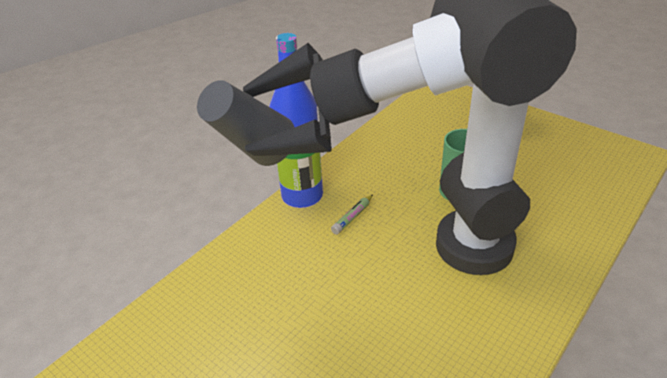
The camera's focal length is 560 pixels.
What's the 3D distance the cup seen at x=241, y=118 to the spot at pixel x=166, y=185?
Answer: 1.98 meters
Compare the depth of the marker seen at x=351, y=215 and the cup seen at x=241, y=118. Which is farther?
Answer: the marker
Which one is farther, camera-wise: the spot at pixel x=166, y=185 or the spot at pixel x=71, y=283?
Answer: the spot at pixel x=166, y=185
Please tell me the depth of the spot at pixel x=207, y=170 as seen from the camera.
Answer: 2.52 meters
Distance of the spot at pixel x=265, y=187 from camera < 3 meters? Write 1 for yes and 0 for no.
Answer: 1
